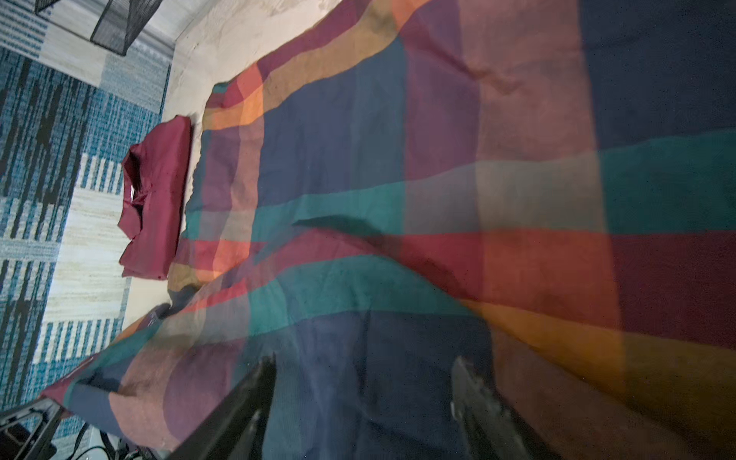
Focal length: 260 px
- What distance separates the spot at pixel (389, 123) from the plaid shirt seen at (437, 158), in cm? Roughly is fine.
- Approximately 5 cm.
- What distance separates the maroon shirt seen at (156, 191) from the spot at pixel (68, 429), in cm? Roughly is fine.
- Approximately 51 cm.
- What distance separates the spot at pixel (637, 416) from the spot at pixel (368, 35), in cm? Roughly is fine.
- Approximately 26 cm.
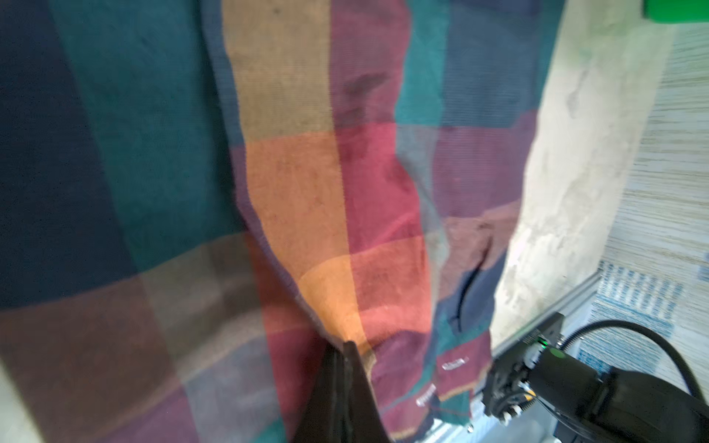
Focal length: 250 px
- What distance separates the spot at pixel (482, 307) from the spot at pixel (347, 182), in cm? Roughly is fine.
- Approximately 17 cm.
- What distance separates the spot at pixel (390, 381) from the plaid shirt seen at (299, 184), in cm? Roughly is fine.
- Approximately 12 cm.
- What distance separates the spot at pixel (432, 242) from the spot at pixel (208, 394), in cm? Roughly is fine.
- Approximately 11 cm.
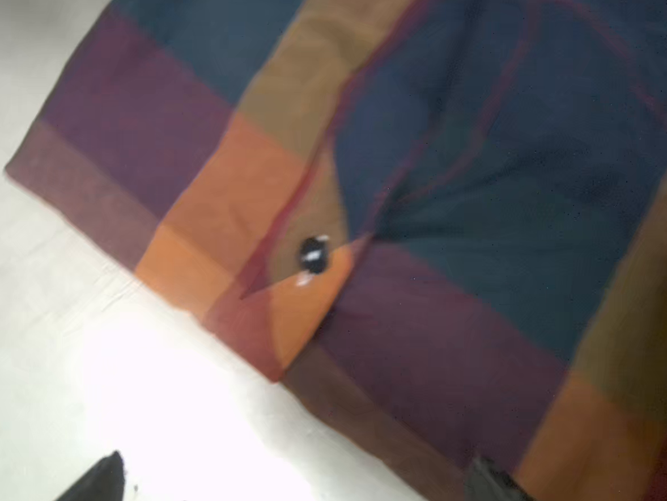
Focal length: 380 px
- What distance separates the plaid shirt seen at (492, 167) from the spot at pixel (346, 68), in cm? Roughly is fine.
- Approximately 7 cm.
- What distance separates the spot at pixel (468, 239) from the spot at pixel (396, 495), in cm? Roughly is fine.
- Approximately 10 cm.
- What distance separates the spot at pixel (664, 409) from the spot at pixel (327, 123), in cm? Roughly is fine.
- Approximately 17 cm.
